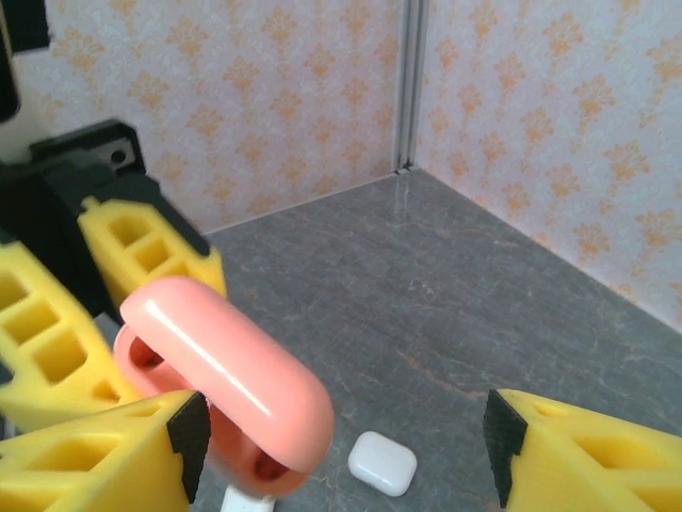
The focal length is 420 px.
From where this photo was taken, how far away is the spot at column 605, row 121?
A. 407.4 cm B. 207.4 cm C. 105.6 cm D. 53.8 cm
D
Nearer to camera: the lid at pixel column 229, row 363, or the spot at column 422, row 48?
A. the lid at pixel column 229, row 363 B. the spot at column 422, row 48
A
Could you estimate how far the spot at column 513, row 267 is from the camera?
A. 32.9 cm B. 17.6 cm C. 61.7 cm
C
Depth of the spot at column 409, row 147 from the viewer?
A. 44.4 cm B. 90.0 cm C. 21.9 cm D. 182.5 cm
B
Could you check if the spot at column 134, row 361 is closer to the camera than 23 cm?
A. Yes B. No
A
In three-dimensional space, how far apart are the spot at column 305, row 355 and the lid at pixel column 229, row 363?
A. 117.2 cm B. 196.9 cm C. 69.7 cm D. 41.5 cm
D
